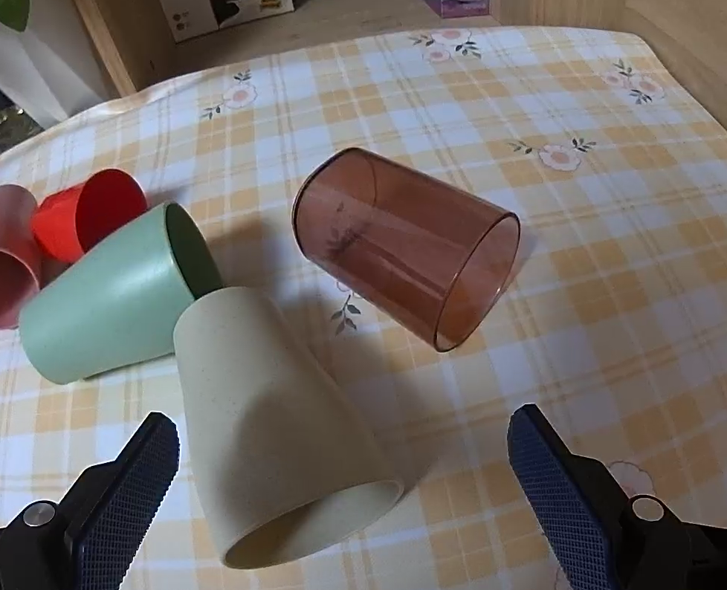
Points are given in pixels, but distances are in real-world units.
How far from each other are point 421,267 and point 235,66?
13.08 inches

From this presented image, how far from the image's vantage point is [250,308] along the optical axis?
18.8 centimetres

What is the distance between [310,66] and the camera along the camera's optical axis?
388mm

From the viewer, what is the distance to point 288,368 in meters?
0.16

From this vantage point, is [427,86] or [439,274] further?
[427,86]

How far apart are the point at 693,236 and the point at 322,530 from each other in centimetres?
28.7

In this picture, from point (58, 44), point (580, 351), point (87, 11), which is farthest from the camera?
point (58, 44)

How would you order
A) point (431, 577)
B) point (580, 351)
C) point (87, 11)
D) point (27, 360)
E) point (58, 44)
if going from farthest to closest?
point (58, 44) > point (87, 11) > point (27, 360) > point (580, 351) > point (431, 577)

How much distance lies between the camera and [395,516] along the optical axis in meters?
0.18

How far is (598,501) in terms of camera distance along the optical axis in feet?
0.24

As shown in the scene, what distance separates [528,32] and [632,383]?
0.36 meters

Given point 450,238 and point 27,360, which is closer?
point 450,238

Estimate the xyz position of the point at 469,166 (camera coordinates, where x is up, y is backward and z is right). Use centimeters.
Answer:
(8.6, -29.7, 7.2)

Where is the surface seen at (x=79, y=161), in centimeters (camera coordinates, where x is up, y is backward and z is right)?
(12.6, -35.6, -26.3)

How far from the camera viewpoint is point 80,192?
0.23m

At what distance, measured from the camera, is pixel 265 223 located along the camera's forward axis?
0.28 m

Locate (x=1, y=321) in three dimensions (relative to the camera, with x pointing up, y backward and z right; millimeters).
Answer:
(-18, -253, -258)

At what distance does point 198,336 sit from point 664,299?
24.9cm

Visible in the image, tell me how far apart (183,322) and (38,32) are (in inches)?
14.28

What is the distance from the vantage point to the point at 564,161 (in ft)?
0.97

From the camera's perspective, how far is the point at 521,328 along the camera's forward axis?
227 millimetres

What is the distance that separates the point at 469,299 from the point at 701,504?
6.43 inches
